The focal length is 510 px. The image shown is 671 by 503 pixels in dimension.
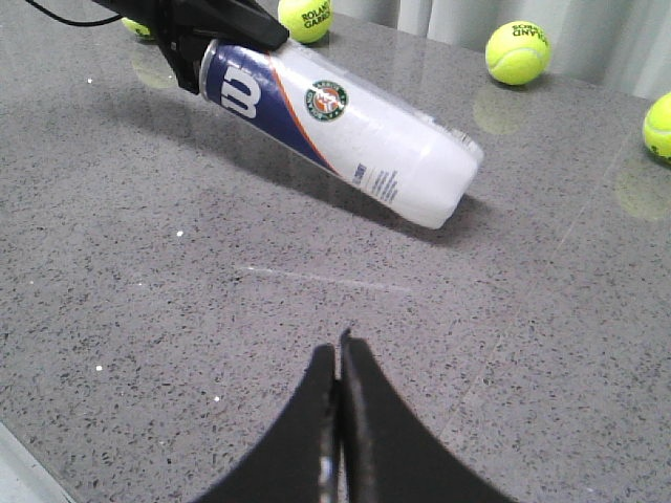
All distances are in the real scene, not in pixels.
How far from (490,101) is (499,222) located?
21.0 cm

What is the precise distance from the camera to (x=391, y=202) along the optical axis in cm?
36.1

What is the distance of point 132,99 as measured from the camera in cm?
54.0

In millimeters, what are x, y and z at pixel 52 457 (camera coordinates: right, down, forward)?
(-140, 109, 261)

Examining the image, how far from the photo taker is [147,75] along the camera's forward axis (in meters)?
0.580

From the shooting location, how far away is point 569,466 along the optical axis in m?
0.264

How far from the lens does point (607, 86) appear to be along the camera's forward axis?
2.075 ft

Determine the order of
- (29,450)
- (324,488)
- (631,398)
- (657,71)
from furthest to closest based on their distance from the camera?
(657,71)
(631,398)
(29,450)
(324,488)

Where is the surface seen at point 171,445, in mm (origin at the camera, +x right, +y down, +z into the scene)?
(-82, 106, 267)

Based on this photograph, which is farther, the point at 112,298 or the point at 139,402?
the point at 112,298

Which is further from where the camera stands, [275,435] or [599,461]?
[599,461]

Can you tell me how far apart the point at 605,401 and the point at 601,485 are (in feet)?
0.167

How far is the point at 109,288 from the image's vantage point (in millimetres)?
345

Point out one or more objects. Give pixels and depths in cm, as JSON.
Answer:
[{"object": "can", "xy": [346, 132], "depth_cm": 34.8}]

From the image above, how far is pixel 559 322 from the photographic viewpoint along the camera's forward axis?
0.335 metres

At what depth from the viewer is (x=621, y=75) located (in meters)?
0.615

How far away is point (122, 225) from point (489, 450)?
0.967 ft

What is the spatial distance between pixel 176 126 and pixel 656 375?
43.8 cm
